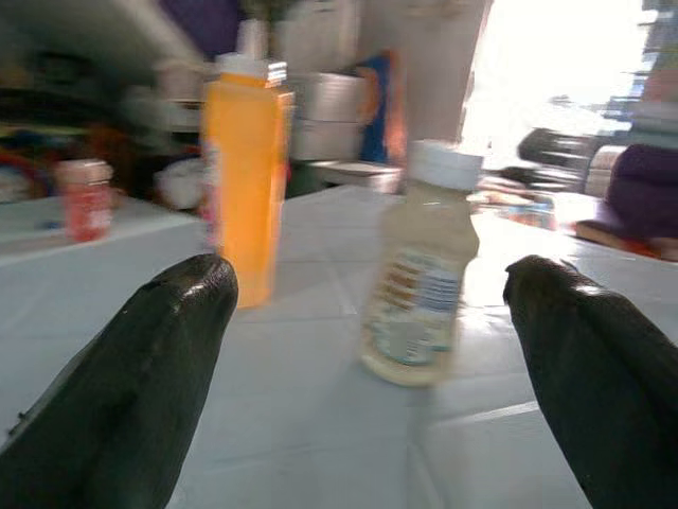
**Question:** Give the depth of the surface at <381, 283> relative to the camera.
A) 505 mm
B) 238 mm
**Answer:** B) 238 mm

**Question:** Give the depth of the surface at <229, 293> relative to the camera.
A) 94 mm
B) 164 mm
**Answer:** A) 94 mm

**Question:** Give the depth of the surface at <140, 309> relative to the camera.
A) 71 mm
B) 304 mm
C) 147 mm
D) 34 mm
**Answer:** A) 71 mm

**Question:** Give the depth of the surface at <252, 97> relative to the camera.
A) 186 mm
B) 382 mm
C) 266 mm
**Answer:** C) 266 mm

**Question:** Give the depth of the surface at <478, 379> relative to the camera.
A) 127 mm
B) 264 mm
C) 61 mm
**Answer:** B) 264 mm

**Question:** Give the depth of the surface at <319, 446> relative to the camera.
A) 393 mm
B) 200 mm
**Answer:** B) 200 mm

